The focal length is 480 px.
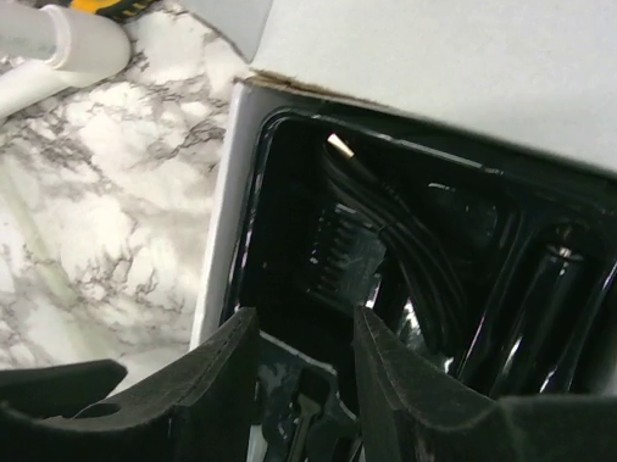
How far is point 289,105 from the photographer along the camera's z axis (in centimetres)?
18.6

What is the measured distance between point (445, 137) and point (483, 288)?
53 millimetres

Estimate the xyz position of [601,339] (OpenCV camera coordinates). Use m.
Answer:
(0.093, 0.034, 0.146)

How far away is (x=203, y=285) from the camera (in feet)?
0.719

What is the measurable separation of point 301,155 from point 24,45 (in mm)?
167

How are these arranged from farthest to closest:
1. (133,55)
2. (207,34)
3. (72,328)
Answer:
(72,328) > (133,55) > (207,34)

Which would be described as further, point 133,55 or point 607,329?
point 133,55

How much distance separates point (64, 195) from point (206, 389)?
1.131 ft

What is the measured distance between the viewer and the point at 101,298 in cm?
37.2

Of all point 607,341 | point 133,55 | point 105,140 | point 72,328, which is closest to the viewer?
point 607,341

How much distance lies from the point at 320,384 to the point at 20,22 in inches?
9.13

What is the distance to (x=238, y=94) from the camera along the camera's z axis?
19.0 centimetres

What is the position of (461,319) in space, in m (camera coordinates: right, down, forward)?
(0.055, 0.032, 0.168)

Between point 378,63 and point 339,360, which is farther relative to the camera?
point 339,360

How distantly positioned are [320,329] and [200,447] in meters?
0.144

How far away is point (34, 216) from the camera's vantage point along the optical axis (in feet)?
1.332

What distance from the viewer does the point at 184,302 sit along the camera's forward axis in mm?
319

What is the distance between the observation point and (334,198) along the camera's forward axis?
210mm

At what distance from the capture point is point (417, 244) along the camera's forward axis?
0.187 metres

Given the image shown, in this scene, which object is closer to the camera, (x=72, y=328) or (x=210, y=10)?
(x=210, y=10)

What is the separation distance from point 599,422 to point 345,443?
0.617 ft

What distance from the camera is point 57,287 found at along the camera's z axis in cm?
40.4

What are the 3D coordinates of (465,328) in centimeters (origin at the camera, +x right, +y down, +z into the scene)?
(5.6, 3.5, 16.7)
